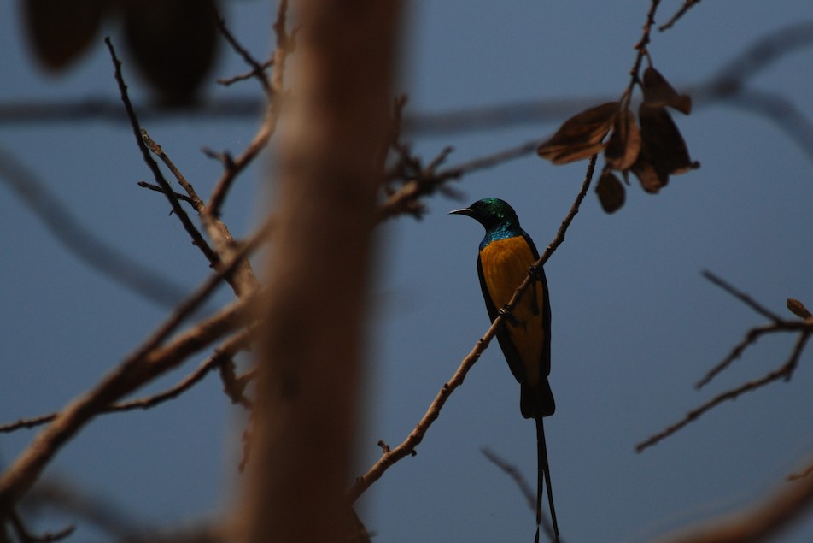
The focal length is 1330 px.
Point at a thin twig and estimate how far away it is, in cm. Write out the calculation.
Location: (154, 168)
Endpoints: (103, 40), (210, 266)
Size in the image = √((210 - 103)² + (266 - 40)²) = 250 px
True size ≈ 10.2 cm
Depth = focal length · true size / size in the image = 1330 · 10.2 / 250 = 54.3 cm
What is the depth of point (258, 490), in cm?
35.2
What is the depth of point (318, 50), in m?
0.360
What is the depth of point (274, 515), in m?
0.351
